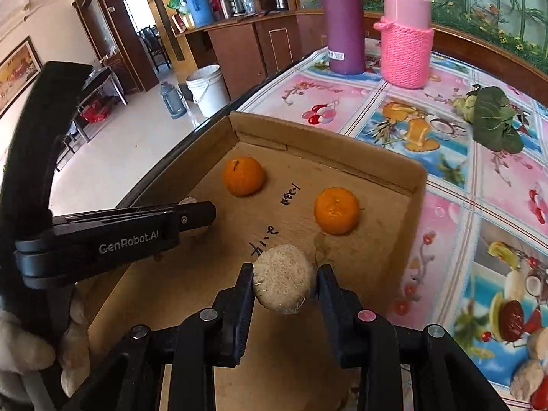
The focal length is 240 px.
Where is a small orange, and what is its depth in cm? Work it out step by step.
Location: (337, 208)
Edges: (337, 187), (337, 234)
Apparent size = 234 - 187 = 47 px
Real size: about 3.3 cm
Depth = focal length * real size / apparent size = 240 * 3.3 / 47 = 16.9 cm
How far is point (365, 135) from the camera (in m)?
0.232
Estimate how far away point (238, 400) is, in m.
0.112
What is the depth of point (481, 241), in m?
0.143
